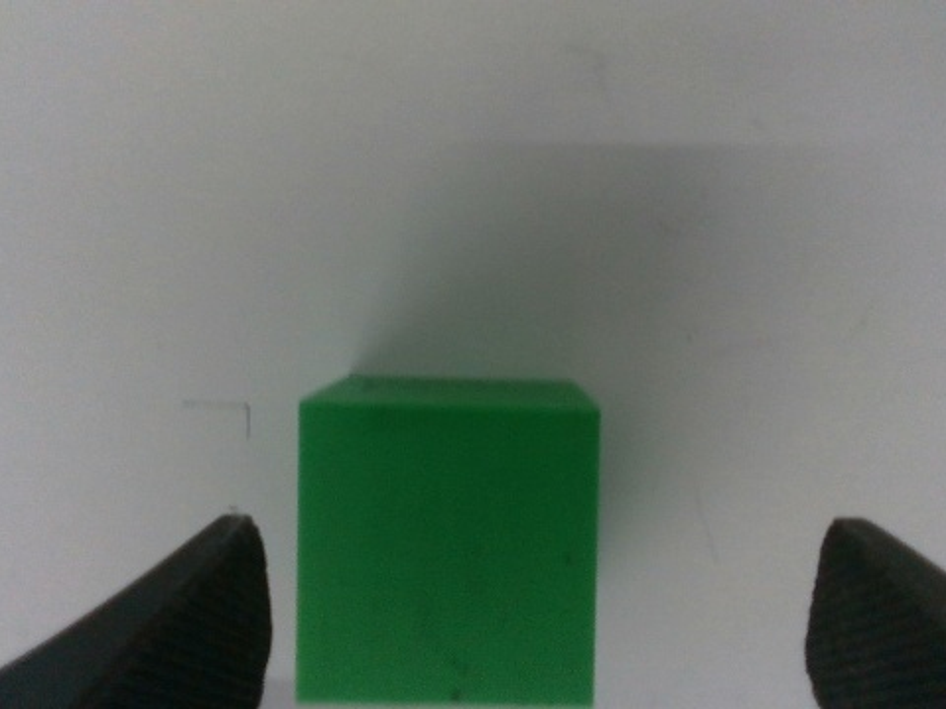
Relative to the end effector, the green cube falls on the left.
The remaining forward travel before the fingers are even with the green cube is 0.026 metres.
